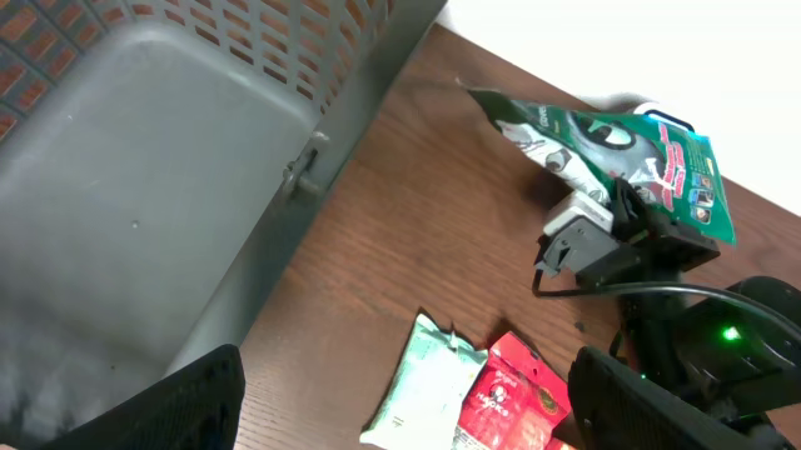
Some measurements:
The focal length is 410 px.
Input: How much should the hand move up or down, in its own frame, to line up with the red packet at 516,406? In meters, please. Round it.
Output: down by 0.26
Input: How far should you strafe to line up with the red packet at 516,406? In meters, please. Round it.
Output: right by 0.11
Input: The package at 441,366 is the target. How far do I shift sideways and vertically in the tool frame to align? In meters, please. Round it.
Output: right by 0.04, then down by 0.23
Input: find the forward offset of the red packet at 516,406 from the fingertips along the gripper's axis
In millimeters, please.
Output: 207
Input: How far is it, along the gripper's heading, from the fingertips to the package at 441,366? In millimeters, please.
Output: 225
